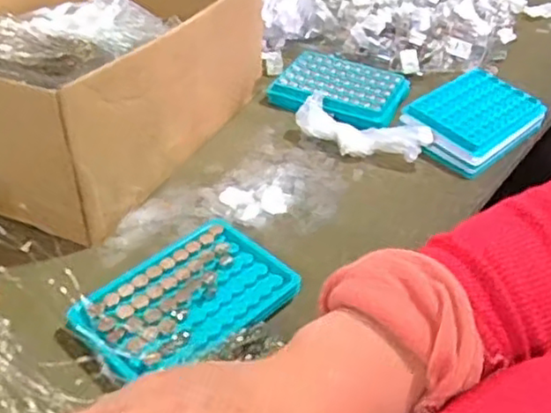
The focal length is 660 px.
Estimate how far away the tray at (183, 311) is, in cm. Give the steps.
Edge pixels: (95, 355), (268, 251)
Real size ≈ 14.0 cm
Size in pixels = √((268 - 95)² + (355 - 251)²) = 202 px
Distance = focal length × real size / size in pixels = 660 × 14.0 / 202 = 45.7 cm
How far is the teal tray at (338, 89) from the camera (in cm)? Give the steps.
Edge pixels: (278, 75), (400, 106)
Real size ≈ 13.5 cm
Size in pixels = √((400 - 278)² + (106 - 75)²) = 126 px
Distance = focal length × real size / size in pixels = 660 × 13.5 / 126 = 70.7 cm
